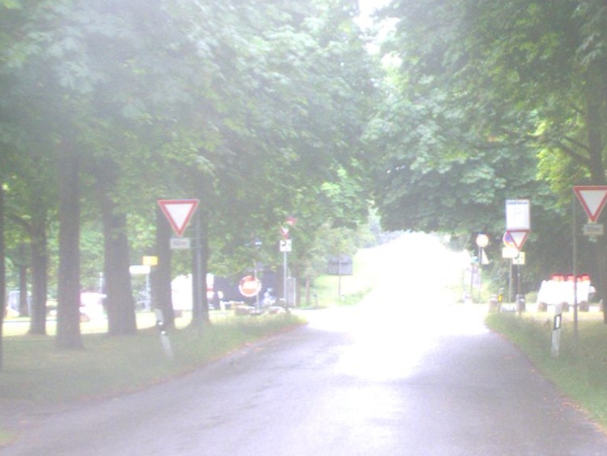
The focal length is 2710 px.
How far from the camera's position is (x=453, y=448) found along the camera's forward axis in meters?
22.1

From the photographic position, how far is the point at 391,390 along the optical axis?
32395 millimetres

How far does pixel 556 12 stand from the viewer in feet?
160

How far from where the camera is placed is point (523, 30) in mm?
48267

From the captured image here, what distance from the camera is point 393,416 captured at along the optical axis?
27.1 metres

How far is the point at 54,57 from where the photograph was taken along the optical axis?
1324 inches

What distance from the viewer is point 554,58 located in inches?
2259

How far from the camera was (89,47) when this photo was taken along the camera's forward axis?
3235 cm
